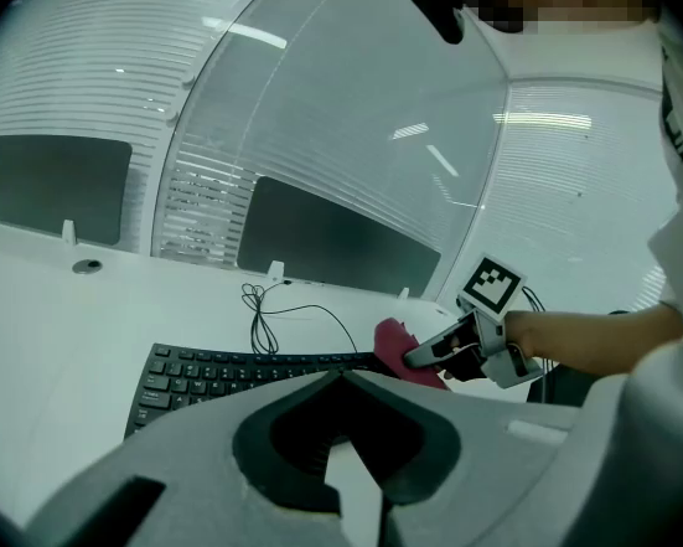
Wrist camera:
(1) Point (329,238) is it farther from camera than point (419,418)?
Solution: Yes
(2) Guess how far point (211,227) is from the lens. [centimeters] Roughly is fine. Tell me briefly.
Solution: Looking through the camera, point (211,227) is about 41 centimeters away.
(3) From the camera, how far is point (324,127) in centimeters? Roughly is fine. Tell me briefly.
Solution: Along the camera's viewing axis, point (324,127) is 44 centimeters out.
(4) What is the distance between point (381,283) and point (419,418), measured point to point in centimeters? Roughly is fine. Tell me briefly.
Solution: Going straight from point (381,283) to point (419,418) covers 66 centimeters.
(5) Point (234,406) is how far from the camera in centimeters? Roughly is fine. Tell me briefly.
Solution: Point (234,406) is at a depth of 6 centimeters.
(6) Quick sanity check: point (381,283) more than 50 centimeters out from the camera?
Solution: Yes
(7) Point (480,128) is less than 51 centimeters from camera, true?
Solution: No
